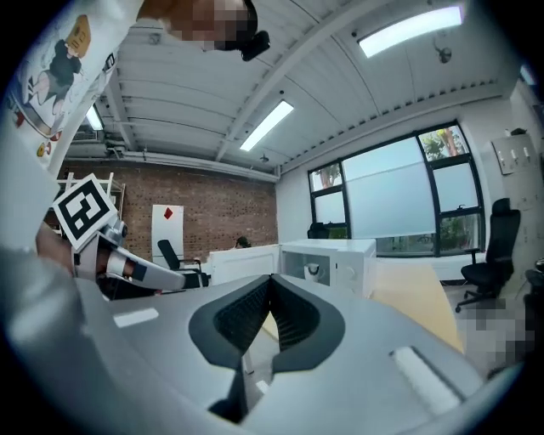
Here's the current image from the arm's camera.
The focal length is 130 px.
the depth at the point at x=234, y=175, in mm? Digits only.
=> 3040
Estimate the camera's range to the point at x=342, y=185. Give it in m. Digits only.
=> 2.381
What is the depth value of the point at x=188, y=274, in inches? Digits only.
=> 50.1
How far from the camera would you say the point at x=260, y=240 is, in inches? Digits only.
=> 129.4
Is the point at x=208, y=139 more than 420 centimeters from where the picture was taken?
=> no
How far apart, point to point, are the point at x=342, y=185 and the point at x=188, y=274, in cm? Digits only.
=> 294.3
